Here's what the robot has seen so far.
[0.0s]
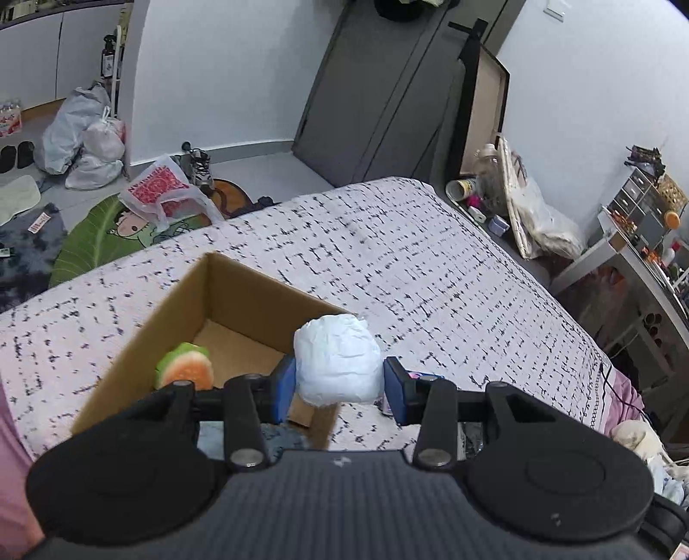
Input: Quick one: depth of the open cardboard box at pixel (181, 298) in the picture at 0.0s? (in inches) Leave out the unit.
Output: 9.4
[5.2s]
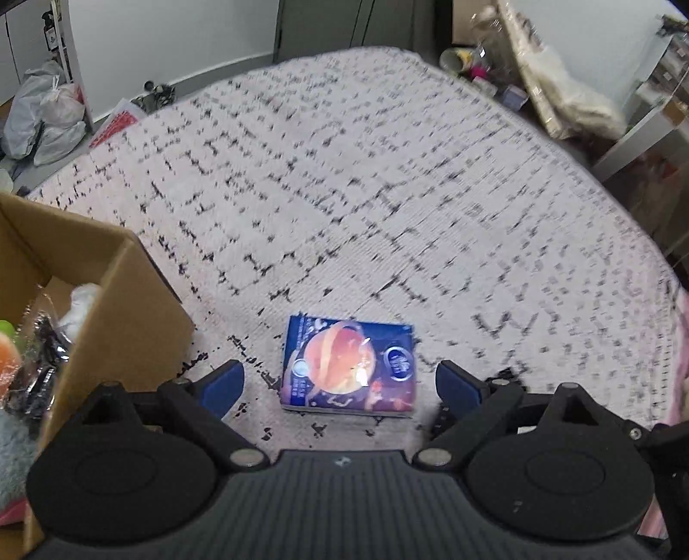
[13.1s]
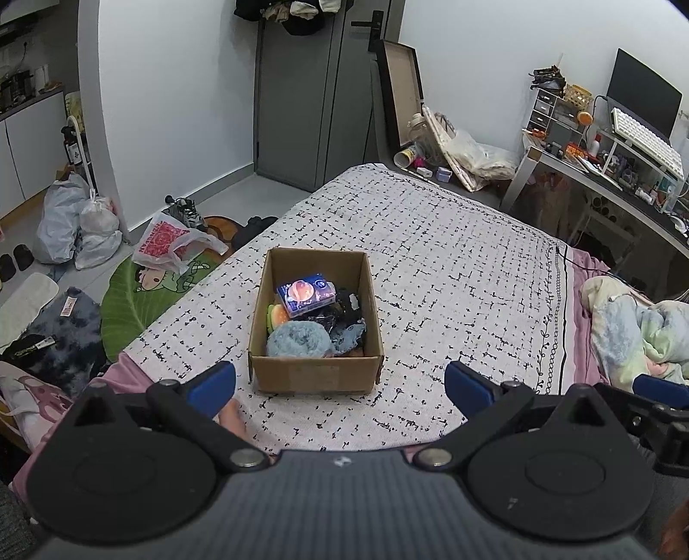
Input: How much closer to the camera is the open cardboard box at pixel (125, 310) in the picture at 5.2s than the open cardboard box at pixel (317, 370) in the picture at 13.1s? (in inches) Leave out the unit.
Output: 10.2
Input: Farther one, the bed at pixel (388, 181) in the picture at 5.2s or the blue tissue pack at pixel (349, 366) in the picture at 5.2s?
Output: bed
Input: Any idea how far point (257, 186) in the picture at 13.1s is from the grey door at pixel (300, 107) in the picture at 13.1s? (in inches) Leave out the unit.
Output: 20.2
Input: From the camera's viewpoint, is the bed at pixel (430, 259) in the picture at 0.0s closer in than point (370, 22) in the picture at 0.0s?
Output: Yes.
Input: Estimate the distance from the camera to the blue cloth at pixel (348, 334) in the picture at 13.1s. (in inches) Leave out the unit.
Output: 17.4
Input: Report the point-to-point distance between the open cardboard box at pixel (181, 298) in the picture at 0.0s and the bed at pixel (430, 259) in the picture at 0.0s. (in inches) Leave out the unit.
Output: 16.2
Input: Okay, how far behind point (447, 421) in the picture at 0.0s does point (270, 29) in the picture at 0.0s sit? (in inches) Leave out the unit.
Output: 35.5
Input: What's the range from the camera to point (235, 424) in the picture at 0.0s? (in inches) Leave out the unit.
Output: 2.8
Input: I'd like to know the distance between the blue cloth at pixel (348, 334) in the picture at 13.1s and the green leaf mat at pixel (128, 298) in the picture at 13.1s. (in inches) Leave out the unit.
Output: 38.9
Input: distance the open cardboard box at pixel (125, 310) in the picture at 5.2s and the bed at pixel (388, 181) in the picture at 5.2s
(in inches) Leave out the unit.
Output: 8.9
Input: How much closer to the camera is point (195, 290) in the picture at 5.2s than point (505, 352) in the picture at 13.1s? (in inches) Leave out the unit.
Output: 10.9
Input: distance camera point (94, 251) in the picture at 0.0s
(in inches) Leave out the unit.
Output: 30.7
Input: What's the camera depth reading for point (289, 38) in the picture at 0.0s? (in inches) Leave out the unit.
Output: 42.0
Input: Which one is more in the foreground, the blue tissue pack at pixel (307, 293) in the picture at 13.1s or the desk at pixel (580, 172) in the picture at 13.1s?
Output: blue tissue pack
